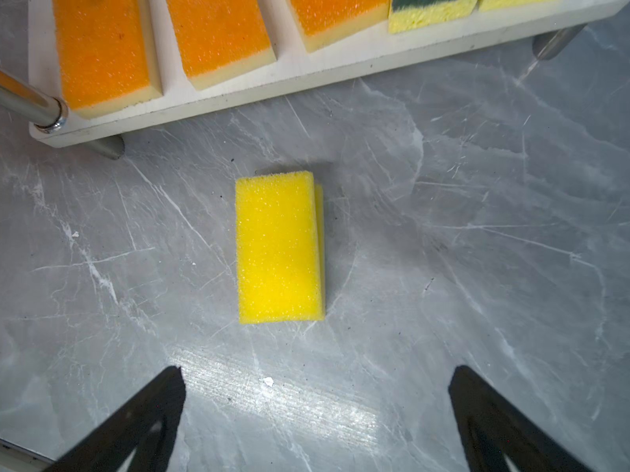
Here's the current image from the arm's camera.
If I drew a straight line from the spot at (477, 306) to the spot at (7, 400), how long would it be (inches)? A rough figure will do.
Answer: 19 inches
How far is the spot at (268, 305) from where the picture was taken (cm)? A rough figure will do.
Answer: 22 centimeters
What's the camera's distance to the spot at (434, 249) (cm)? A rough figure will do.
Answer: 25 centimeters
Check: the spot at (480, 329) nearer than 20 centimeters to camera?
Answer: No
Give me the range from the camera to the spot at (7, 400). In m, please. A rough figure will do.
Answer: 0.28 meters
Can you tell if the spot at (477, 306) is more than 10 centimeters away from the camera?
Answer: Yes
